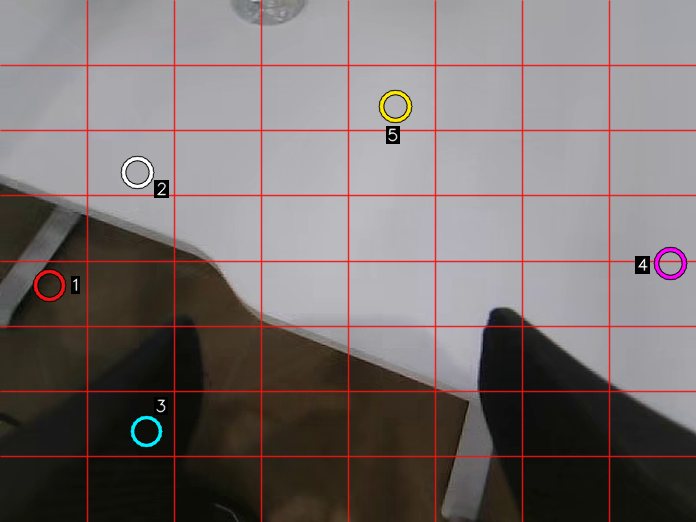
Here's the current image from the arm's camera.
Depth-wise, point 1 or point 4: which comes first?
Point 4
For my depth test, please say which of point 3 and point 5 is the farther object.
Point 5
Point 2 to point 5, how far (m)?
0.173 m
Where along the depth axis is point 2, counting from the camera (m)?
0.338 m
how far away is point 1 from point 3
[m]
1.035 m
